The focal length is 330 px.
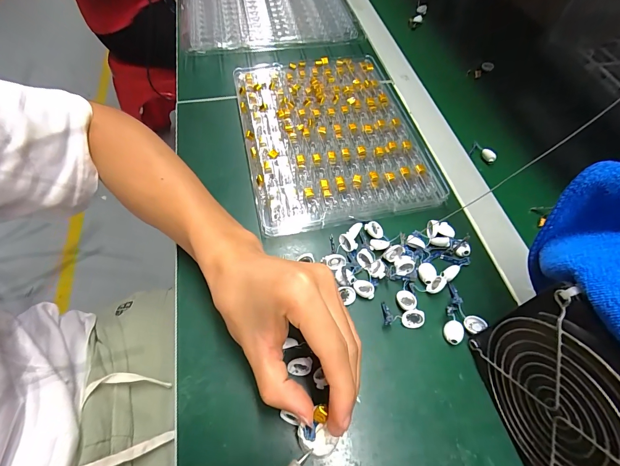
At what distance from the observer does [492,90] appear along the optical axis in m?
0.65

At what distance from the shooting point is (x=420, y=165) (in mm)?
353

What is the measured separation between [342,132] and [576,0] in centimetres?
46.3

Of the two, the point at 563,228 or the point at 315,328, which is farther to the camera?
the point at 563,228

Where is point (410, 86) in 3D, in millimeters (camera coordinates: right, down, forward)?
(149, -217, 482)

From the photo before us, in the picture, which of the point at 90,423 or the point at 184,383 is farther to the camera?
the point at 90,423

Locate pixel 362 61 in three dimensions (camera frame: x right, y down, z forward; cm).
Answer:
(7.3, -24.1, 45.6)

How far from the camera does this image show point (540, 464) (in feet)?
0.70

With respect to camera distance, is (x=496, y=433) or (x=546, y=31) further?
(x=546, y=31)

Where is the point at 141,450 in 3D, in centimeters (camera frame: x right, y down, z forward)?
(-20.0, 25.7, 38.6)

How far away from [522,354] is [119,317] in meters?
0.52

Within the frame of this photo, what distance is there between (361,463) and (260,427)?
0.245ft

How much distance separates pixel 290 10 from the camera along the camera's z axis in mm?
516

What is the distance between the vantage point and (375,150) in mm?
368

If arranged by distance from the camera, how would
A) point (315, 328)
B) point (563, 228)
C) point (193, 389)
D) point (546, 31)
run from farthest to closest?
point (546, 31), point (193, 389), point (563, 228), point (315, 328)

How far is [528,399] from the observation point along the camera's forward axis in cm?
21.2

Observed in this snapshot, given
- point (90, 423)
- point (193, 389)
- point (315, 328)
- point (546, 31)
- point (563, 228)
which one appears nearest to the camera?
point (315, 328)

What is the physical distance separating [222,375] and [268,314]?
0.291 ft

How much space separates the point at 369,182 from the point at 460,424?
0.737 feet

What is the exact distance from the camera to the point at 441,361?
266mm

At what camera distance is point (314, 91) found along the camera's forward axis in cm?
40.9

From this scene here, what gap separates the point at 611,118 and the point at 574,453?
47.2cm

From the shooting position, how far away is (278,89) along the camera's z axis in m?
0.42
